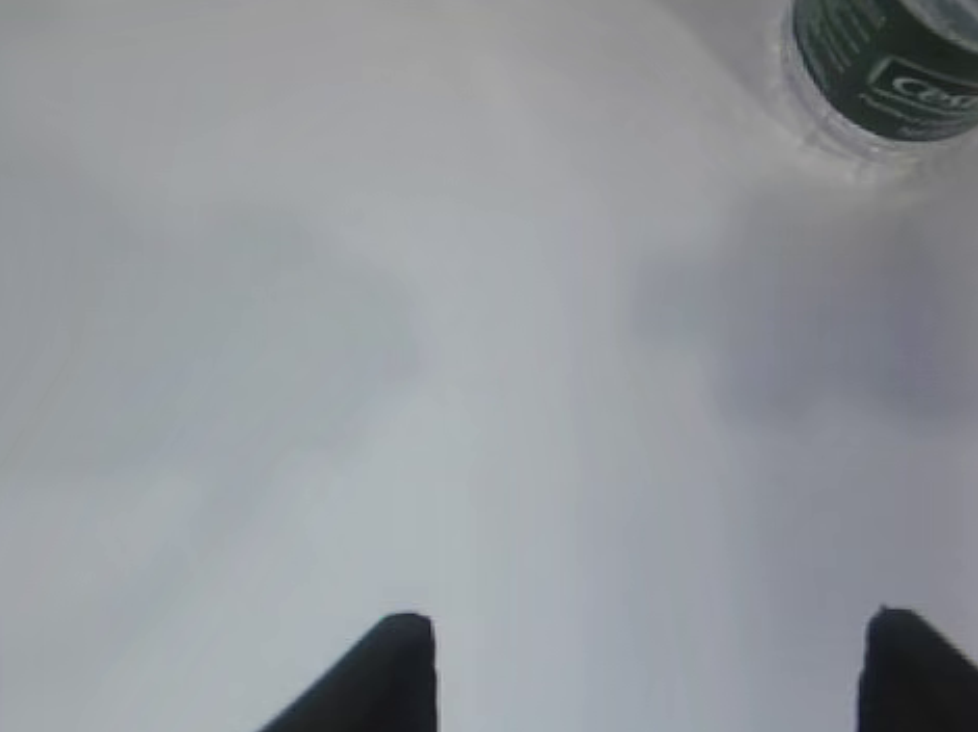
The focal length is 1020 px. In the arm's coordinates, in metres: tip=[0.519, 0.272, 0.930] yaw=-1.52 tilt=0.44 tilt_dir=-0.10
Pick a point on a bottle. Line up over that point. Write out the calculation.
Bottle: pixel (912, 44)
Where the gripper would land: (599, 570)
Error right in the image ≈ 0.058 m
Error up in the image ≈ 0.110 m
Image right, in the arm's axes = (cos(yaw), sin(yaw)) = (cos(-1.52), sin(-1.52)) = (0.051, -0.999)
Image up, in the arm's axes = (-sin(yaw), cos(yaw)) = (0.999, 0.051)
Move = error right * image right + error up * image up = 0.058 * (0.051, -0.999) + 0.110 * (0.999, 0.051) = (0.113, -0.052) m
New position = tip + move = (0.519, 0.272) + (0.113, -0.052) = (0.632, 0.220) m
Length of the move = sqrt(0.113^2 + (-0.052)^2) = 0.124 m
Lined up already (within 0.02 m)? 0.124 >= 0.02, so no
